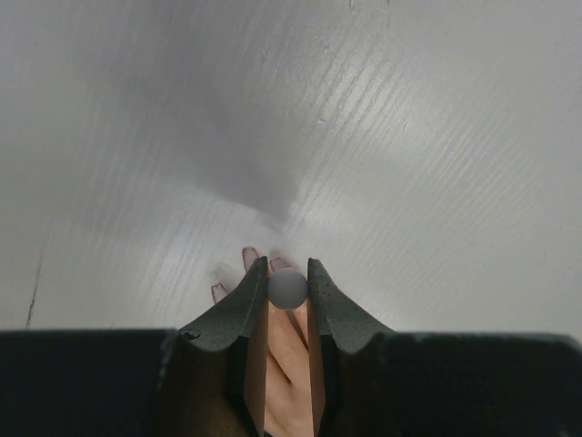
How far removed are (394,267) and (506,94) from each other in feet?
0.317

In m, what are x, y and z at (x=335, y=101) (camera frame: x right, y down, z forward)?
(0.017, -0.049, 0.141)

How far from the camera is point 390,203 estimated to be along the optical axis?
17.1cm

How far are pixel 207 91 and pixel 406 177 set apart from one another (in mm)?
94

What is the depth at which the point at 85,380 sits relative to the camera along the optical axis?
0.032 m

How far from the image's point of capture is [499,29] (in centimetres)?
13.2

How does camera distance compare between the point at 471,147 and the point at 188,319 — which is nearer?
the point at 471,147

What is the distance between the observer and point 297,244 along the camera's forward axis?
0.179m

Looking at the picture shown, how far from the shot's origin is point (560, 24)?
13.3 centimetres

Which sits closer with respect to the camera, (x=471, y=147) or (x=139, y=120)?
(x=139, y=120)

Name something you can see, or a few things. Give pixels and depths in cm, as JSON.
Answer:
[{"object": "pale round knob", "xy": [288, 289], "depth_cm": 12.3}]

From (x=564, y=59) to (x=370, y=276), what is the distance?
12.7cm

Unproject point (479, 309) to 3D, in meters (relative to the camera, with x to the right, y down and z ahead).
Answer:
(0.116, 0.053, 0.221)

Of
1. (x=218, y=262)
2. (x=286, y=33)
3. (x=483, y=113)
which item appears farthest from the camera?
(x=218, y=262)

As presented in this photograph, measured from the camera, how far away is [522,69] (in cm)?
14.1

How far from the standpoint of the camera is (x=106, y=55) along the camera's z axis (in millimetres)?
125

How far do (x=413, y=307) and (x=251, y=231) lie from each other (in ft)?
0.365

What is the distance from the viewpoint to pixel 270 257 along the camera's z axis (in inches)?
7.16
